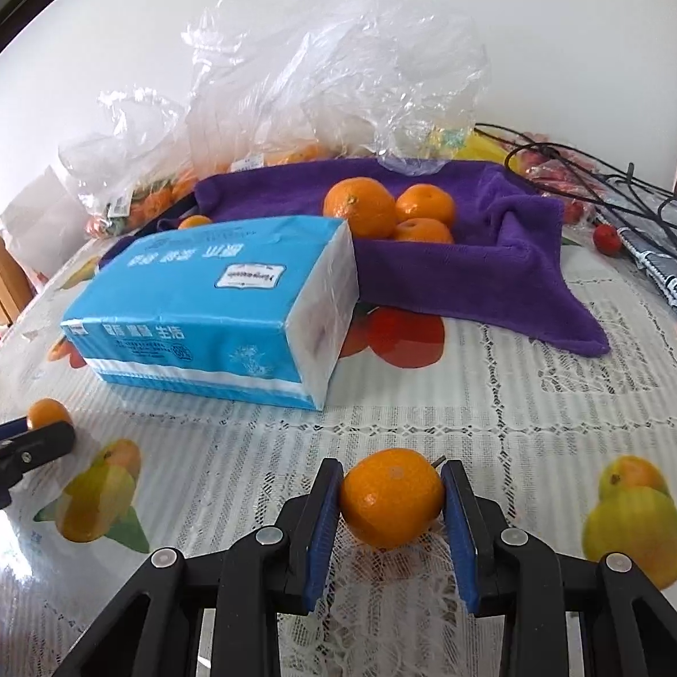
**Question:** Can you tell me if the tissue pack is right or left of the purple towel at (477,276) in this shot?
**Answer:** left

**Question:** Seen from the camera, does the purple towel at (477,276) appear closer or farther than the tissue pack?
**Answer:** farther

**Question:** If the robot picked up the round mandarin, would it need to carry it left or right to reach the tissue pack?
**Answer:** left

**Question:** In the image, to move the tissue pack to the round mandarin, is the direction down or up?
**Answer:** down

**Question:** The round mandarin is fixed in place. Closer to the camera or farther from it: which way does the purple towel at (477,276) have to go to reach it?
**Answer:** closer

**Question:** The purple towel at (477,276) remains still. In the picture, must the round mandarin travel down or up to get to it?
**Answer:** up

